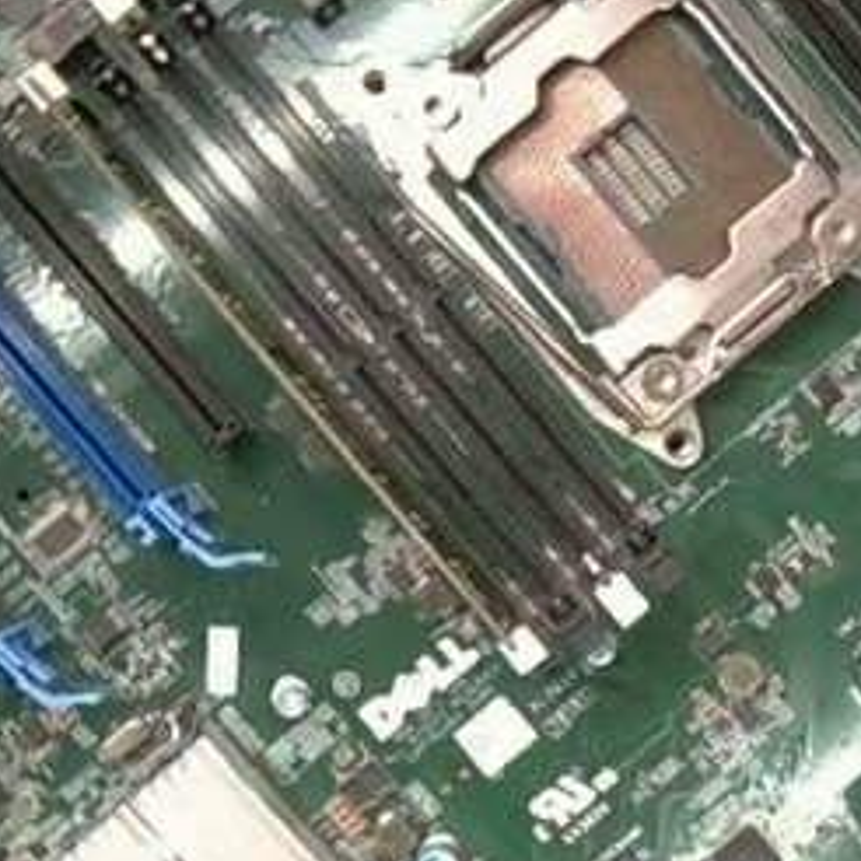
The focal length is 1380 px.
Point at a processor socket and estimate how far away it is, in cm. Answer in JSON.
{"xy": [624, 159], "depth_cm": 27.7}
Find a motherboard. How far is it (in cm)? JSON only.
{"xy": [320, 376], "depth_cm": 27.6}
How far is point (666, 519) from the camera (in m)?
0.281
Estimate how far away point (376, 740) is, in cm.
28.0
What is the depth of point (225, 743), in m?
0.274
